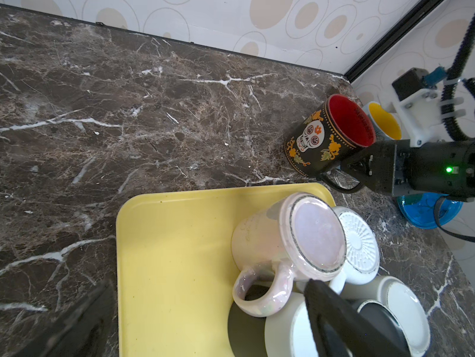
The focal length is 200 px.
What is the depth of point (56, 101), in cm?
28.3
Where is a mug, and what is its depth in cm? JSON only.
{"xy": [288, 242], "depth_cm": 18.4}
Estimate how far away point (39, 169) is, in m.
0.242
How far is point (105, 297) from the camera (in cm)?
8.6
